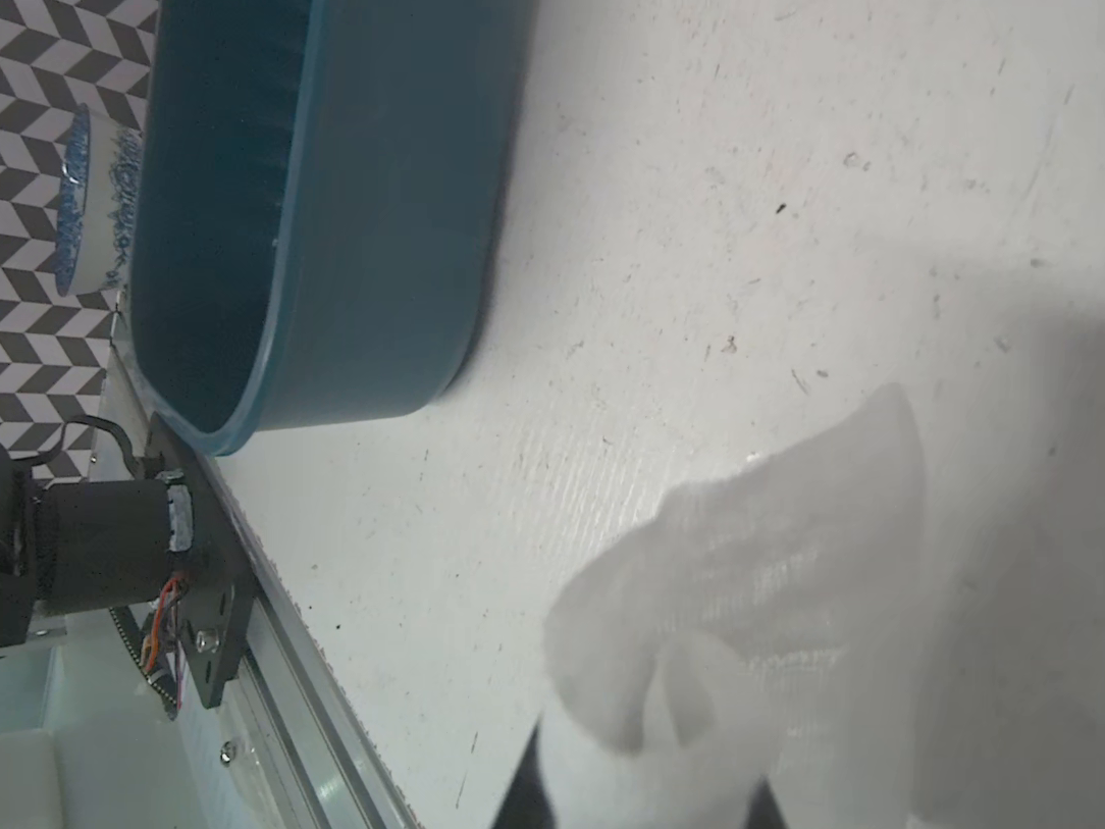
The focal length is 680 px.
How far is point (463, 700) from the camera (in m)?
0.20
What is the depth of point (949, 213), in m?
0.12
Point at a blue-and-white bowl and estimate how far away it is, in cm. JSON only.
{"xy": [93, 202], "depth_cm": 40.3}
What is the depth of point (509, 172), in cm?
19.9
